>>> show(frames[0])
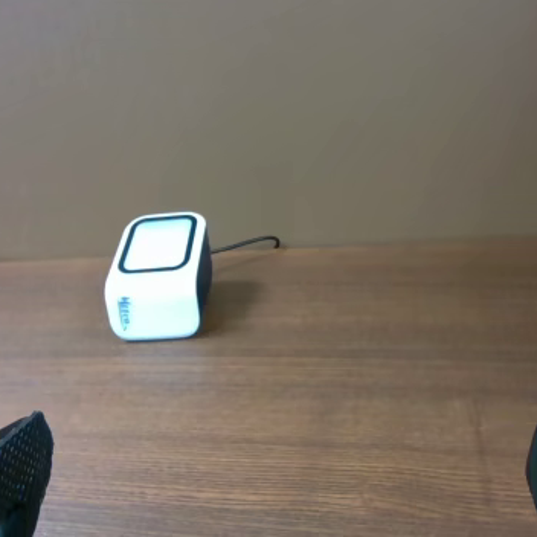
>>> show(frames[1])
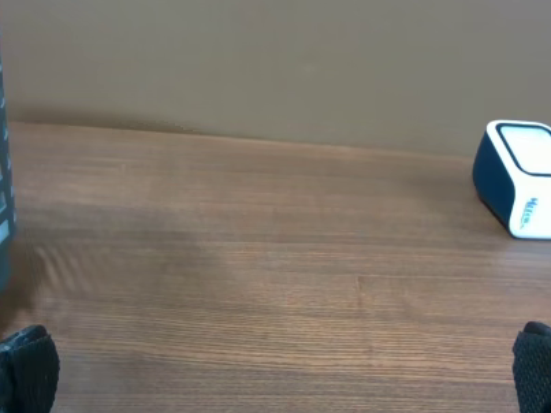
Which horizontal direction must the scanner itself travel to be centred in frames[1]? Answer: left
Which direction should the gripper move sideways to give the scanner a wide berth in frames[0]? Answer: right
